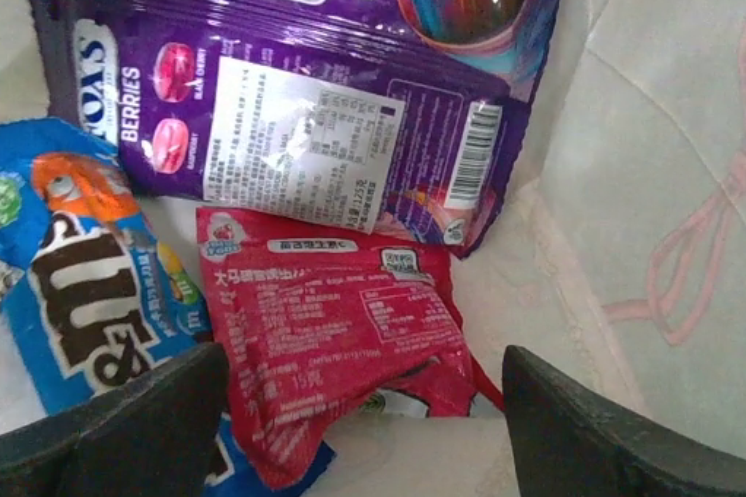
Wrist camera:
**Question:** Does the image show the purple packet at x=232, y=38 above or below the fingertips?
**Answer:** The purple packet at x=232, y=38 appears above the fingertips in the image.

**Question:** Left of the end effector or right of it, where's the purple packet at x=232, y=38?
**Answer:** For the purple packet at x=232, y=38, it's left.

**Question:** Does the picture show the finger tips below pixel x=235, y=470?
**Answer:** No.

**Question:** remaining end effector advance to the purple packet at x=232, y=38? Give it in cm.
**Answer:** About 9.9cm.

